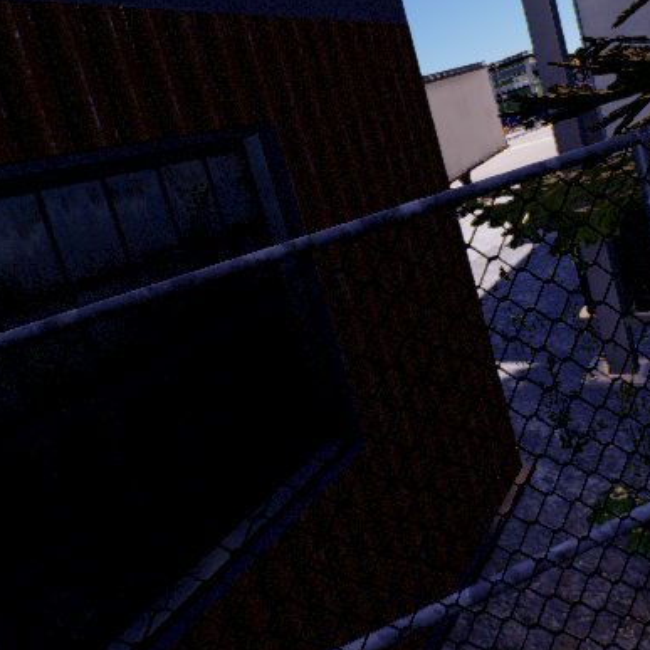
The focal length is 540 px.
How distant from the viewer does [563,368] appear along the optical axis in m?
5.01

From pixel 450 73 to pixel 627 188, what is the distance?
12935 millimetres

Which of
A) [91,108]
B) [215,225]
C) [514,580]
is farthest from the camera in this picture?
[215,225]

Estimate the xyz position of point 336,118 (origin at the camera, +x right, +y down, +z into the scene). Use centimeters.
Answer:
(5, -101, 251)

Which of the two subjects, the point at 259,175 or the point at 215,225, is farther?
the point at 259,175

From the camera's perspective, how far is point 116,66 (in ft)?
5.18

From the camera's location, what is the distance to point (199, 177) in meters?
2.02

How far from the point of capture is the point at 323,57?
8.05 ft

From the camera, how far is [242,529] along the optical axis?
6.91ft

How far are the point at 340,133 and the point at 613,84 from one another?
1127 millimetres

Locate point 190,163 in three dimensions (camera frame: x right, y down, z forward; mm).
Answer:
(-528, -635, 1988)

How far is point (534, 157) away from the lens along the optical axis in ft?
95.2

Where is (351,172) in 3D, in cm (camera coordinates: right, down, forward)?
(12, -76, 259)

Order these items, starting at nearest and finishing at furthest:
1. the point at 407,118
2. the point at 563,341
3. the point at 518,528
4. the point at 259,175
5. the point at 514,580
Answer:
1. the point at 514,580
2. the point at 259,175
3. the point at 407,118
4. the point at 518,528
5. the point at 563,341

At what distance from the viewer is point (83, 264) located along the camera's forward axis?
1.64 meters

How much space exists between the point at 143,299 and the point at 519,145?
48.9 meters

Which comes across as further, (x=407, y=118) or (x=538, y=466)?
(x=538, y=466)

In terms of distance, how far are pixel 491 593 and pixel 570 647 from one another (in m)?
1.49

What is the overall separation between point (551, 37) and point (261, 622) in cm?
406

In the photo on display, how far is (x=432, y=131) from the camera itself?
10.8ft

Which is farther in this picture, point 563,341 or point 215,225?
point 563,341

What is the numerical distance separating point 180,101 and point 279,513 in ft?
5.21

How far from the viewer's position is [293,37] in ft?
7.49
